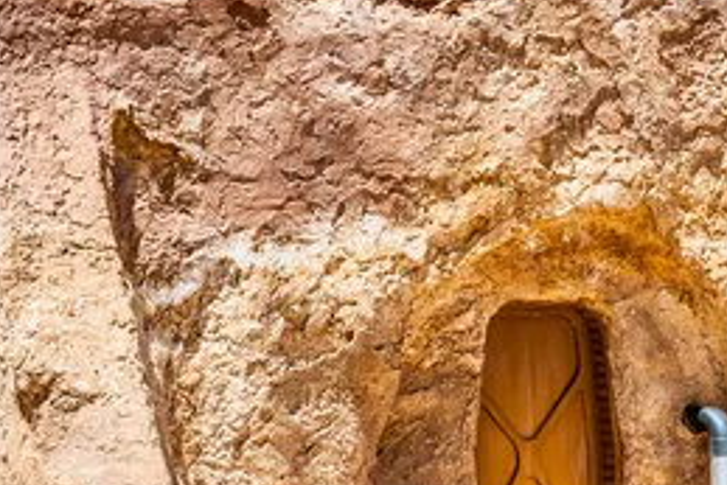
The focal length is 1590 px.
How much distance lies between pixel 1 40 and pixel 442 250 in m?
2.56

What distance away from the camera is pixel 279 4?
866 cm

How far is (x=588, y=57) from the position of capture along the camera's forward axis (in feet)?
30.1

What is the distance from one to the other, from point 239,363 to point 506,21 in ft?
8.19

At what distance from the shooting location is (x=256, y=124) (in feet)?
28.0

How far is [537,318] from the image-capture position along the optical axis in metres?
10.0

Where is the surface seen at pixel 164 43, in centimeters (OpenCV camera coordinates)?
(-101, -102, 838)

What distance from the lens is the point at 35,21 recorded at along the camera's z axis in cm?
803

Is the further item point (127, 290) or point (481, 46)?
point (481, 46)

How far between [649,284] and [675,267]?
211 millimetres

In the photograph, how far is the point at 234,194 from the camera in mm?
8449

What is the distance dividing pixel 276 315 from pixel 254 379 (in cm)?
37

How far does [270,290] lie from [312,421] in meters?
0.73

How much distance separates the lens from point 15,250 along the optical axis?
7.36 metres

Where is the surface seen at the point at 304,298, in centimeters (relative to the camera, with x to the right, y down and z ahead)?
(-31, 30, 846)

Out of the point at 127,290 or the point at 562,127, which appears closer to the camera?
the point at 127,290

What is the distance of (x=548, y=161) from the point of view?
356 inches

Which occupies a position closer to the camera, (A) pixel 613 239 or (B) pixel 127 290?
(B) pixel 127 290

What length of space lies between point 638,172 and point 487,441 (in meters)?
1.98

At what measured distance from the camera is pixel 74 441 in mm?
6867

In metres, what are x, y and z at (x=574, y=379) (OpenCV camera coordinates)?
(1.34, 0.87, 10.04)
